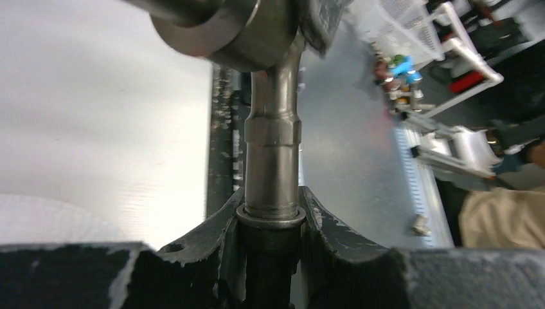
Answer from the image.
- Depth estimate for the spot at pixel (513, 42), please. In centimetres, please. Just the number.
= 318.9
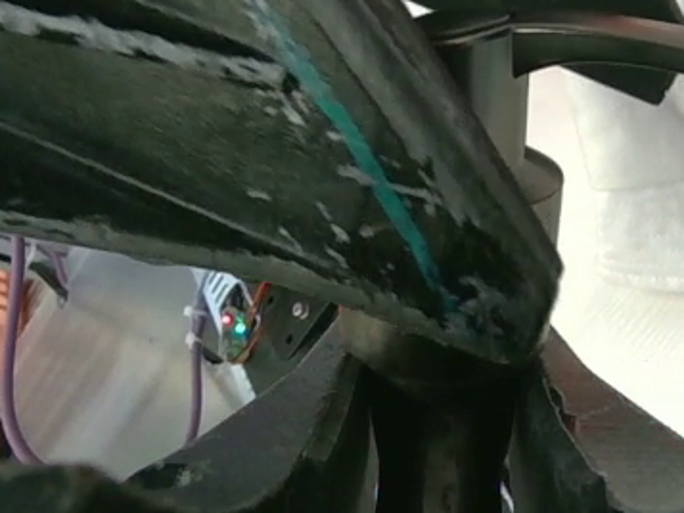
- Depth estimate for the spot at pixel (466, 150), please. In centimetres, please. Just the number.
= 7.8
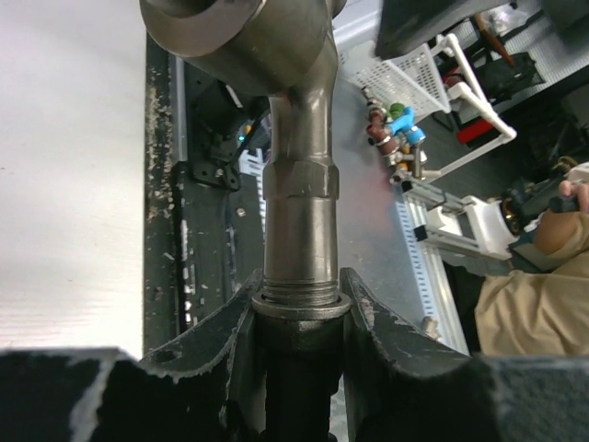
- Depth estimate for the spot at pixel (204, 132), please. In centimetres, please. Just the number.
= 50.1
